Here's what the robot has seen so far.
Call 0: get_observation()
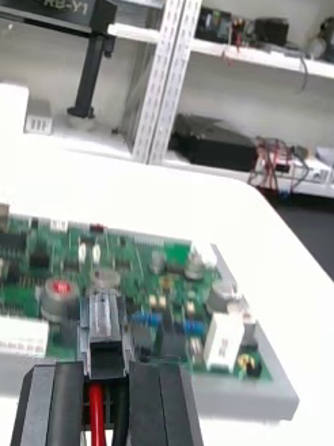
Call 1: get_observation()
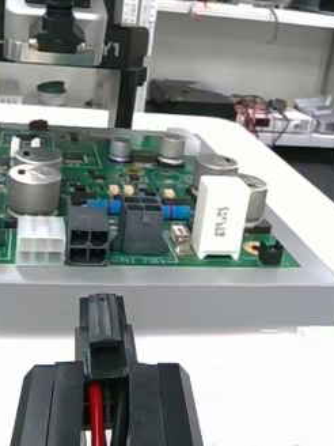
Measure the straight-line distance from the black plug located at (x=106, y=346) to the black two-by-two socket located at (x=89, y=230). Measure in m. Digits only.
0.05
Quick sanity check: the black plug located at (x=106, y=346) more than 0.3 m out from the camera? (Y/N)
N.
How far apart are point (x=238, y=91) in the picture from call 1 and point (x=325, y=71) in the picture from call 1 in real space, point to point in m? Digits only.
0.53
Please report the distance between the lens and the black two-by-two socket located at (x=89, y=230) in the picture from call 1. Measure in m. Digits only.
0.16
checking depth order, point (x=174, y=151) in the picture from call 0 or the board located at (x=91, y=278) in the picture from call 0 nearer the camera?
board located at (x=91, y=278) in the picture from call 0
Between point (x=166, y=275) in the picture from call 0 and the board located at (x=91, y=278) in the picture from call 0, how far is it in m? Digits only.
0.06
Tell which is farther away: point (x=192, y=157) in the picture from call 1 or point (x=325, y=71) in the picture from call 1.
point (x=325, y=71) in the picture from call 1
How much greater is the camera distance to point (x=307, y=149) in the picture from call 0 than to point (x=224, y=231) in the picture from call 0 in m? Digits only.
2.20
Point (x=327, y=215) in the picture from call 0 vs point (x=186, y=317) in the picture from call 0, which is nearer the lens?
point (x=186, y=317) in the picture from call 0
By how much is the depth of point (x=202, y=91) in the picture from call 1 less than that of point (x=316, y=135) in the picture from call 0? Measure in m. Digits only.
0.41
